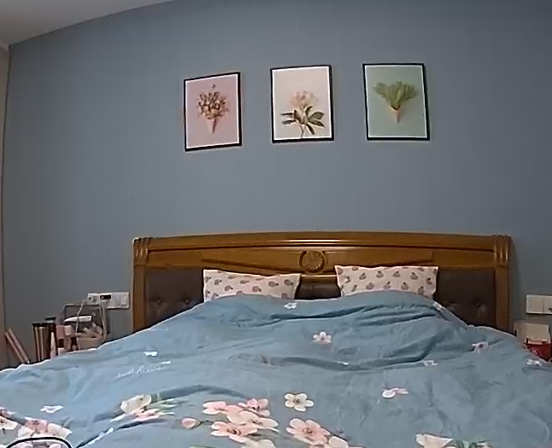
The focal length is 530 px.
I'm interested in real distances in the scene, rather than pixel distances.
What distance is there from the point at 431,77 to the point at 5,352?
2801 millimetres

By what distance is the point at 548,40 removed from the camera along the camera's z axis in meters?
2.358

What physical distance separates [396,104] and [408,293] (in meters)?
0.948

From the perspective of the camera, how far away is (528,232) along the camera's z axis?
2311 millimetres

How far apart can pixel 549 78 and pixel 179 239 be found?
6.683 feet

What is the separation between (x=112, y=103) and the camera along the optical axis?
9.163 ft

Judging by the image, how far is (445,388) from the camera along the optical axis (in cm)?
119.4

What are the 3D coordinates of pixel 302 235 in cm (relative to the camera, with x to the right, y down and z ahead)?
(12.6, 5.1, 247.9)

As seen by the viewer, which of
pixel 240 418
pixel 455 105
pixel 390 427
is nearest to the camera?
pixel 240 418

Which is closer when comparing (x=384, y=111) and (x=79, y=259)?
(x=384, y=111)

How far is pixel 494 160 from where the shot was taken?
2369 millimetres

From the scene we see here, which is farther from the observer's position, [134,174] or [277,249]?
[134,174]

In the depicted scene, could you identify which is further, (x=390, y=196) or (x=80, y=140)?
(x=80, y=140)

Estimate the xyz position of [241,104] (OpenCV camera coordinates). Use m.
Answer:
(-0.169, -0.618, 2.637)

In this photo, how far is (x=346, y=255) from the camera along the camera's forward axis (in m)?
2.375

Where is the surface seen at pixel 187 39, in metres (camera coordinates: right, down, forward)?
(-0.460, -1.033, 2.733)

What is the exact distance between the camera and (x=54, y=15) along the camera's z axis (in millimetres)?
2733

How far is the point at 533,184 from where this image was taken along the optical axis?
2.323 meters

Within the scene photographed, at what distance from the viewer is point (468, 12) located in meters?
2.451

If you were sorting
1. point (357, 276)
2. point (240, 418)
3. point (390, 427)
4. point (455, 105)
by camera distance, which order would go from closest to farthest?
point (240, 418) → point (390, 427) → point (357, 276) → point (455, 105)

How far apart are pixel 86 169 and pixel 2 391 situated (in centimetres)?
180.8

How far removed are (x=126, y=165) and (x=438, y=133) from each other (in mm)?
1587

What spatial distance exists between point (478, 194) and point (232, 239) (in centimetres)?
119.0
